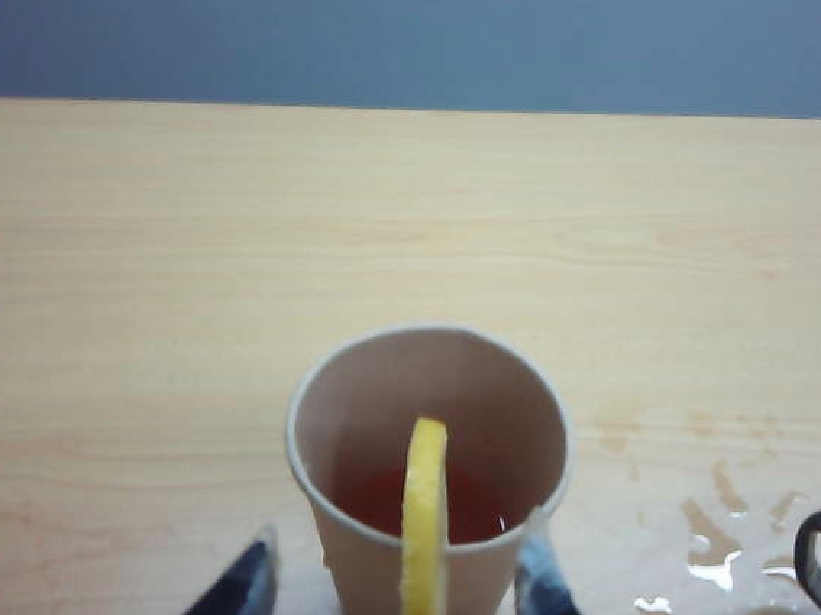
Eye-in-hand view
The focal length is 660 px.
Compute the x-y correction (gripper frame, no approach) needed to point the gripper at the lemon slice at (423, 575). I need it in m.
0.003 m right and 0.020 m down

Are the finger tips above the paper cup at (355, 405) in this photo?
No

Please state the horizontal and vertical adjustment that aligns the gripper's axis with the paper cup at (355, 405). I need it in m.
0.023 m left and 0.045 m down

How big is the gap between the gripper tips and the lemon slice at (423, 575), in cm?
Approximately 2.6 cm

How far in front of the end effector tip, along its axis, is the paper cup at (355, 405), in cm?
Approximately 9.6 cm

